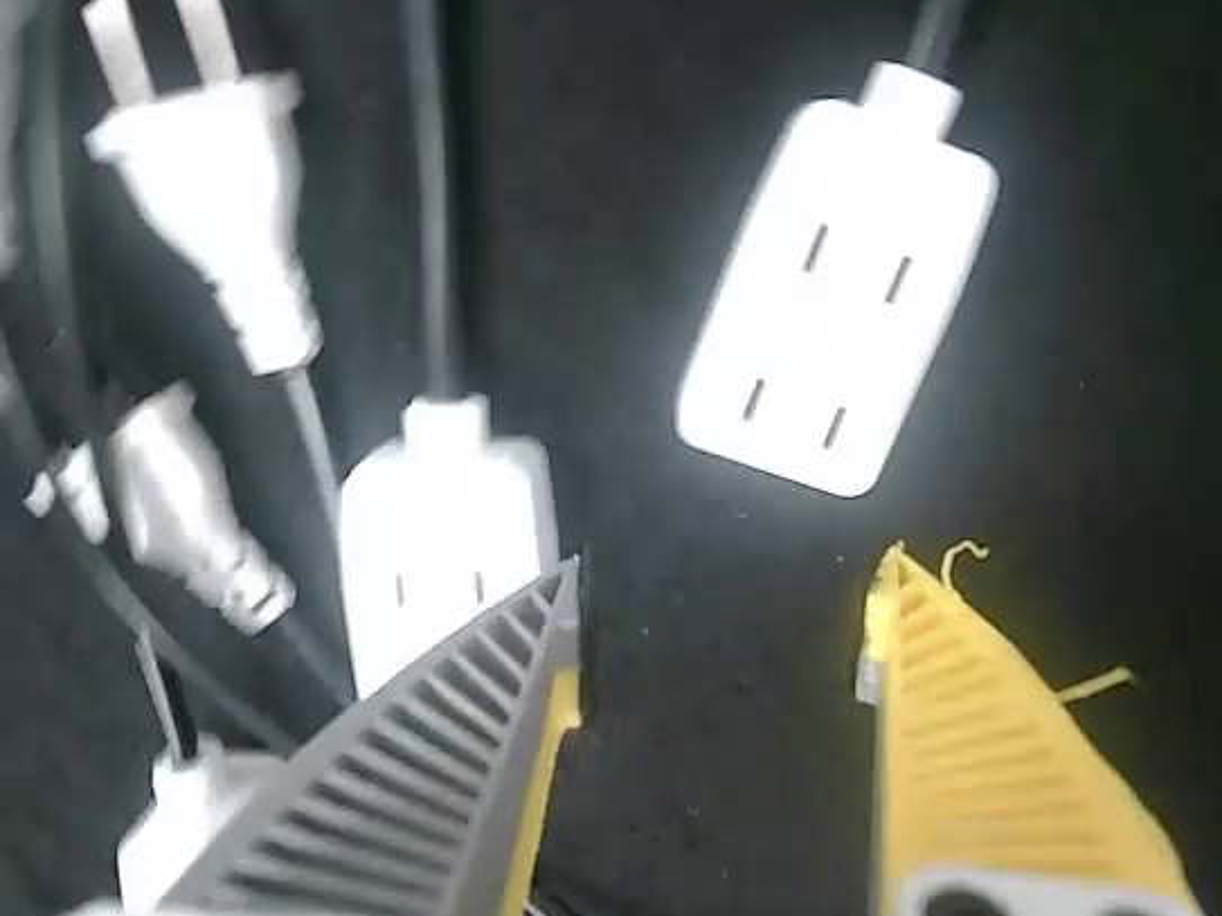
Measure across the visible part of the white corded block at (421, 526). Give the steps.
Real span ~ 3.4 cm
Opposite edges: (342, 582), (539, 444)
Span in pixels = sqrt((539 - 342)**2 + (582 - 444)**2) = 241 px
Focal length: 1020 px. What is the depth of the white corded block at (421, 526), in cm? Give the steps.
Depth = focal length * real span / span in pixels = 1020 * 3.4 / 241 = 14.4 cm
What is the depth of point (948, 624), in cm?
11.9
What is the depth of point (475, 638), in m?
0.112
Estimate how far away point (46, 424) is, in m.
0.156
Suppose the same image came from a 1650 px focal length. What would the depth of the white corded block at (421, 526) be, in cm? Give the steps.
Depth = focal length * real span / span in pixels = 1650 * 3.4 / 241 = 23.3 cm
